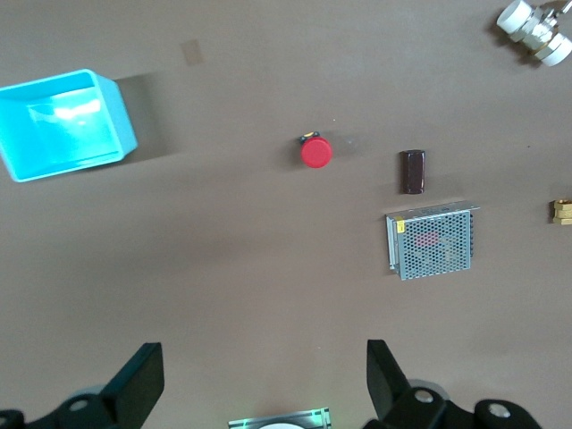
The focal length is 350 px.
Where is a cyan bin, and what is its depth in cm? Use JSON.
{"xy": [63, 124], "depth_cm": 48.6}
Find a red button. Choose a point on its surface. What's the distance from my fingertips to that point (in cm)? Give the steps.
Where the fingertips would meet: at (267, 349), depth ~ 16.4 cm
Red button: at (315, 152), depth ~ 43.9 cm
Ahead = object depth - fingertip depth = 43.9 - 16.4 = 27.5 cm
Right of the fingertips ~ 4.5 cm
Down from the fingertips ~ -14.6 cm
Straight-line distance = sqrt(ahead**2 + right**2 + down**2) = sqrt(27.5**2 + 4.5**2 + (-14.6)**2) = 31.5 cm
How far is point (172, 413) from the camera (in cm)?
67.0
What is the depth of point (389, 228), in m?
0.540
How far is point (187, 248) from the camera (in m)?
0.554
